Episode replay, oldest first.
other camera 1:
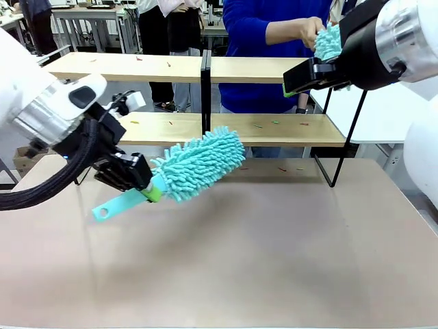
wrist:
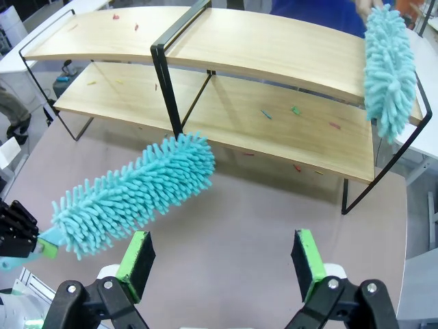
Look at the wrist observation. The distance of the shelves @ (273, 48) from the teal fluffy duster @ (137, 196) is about 30cm.
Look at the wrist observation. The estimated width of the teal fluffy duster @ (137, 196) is 9cm.
